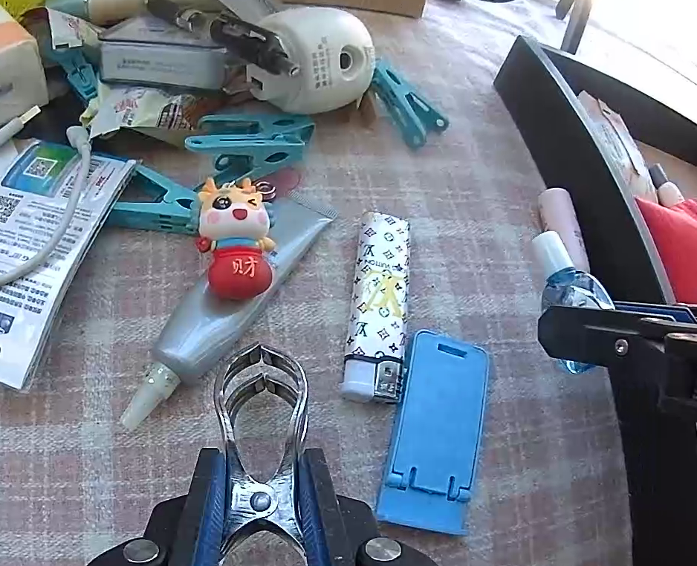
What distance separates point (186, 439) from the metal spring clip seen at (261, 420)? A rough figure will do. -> The real-world distance between point (186, 439) and the metal spring clip seen at (261, 420) is approximately 1 inch.
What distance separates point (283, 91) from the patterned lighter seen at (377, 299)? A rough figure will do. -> The real-world distance between point (283, 91) and the patterned lighter seen at (377, 299) is approximately 4 inches.
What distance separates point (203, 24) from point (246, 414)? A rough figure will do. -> The real-world distance between point (203, 24) and point (246, 414) is approximately 7 inches.
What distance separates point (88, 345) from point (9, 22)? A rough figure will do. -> The real-world distance between point (88, 345) and point (9, 22) is approximately 6 inches.
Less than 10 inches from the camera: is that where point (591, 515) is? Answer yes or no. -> yes
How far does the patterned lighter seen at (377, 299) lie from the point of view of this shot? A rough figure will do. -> The patterned lighter seen at (377, 299) lies at roughly 7 inches from the camera.
